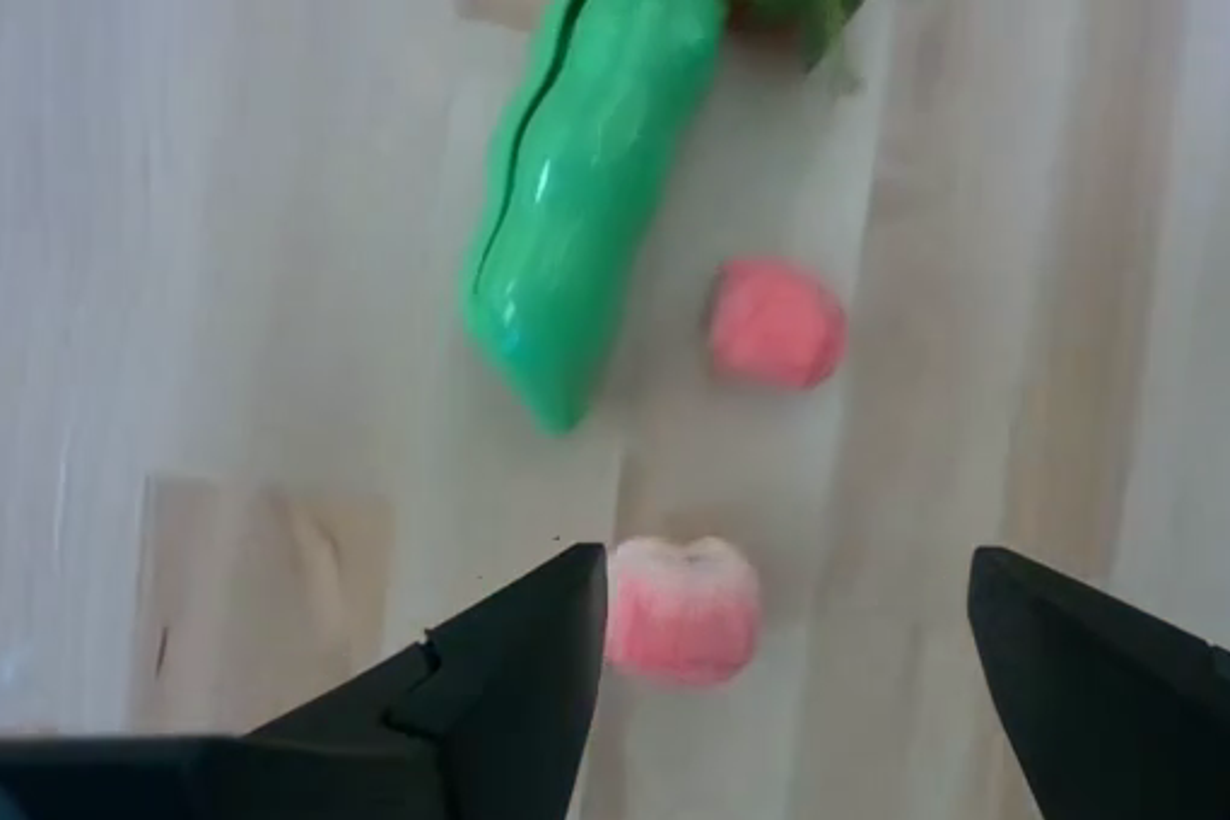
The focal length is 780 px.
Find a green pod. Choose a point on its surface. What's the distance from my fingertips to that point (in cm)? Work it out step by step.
Where the fingertips would meet: at (793, 582), depth ≈ 11.0 cm
Green pod: at (625, 51), depth ≈ 13.3 cm
Forward = object depth − fingertip depth = 13.3 − 11.0 = 2.3 cm
Right of the fingertips ≈ -2.6 cm
Down from the fingertips ≈ -8.6 cm
Straight-line distance = √(forward² + right² + down²) = √(2.3² + (-2.6)² + (-8.6)²) = 9.3 cm
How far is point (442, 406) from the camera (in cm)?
15.2
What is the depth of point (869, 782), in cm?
18.5
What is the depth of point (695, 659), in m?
0.146
